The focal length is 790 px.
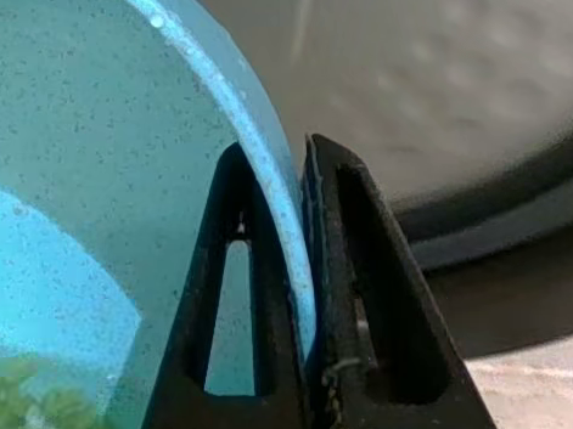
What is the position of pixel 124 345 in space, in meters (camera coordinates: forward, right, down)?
(0.159, -0.033, 0.027)

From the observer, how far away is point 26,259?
0.503 feet

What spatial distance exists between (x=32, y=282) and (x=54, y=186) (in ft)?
0.069

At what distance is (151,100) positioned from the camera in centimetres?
13.7

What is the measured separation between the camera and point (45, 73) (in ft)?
0.445

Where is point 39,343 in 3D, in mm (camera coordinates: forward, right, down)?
(157, -51, 26)

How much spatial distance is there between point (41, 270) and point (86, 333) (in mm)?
16

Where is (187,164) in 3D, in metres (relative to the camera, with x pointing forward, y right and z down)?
(0.143, -0.018, -0.009)

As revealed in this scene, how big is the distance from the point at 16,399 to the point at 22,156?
0.159ft

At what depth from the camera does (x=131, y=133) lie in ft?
0.462

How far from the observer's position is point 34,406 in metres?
0.152

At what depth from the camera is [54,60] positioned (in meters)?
0.134

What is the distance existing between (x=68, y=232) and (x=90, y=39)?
4.1 centimetres

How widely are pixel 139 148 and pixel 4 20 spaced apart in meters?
0.033

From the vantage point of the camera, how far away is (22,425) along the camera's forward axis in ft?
0.494

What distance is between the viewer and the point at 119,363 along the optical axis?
0.521 feet

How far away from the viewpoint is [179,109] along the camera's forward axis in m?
0.137
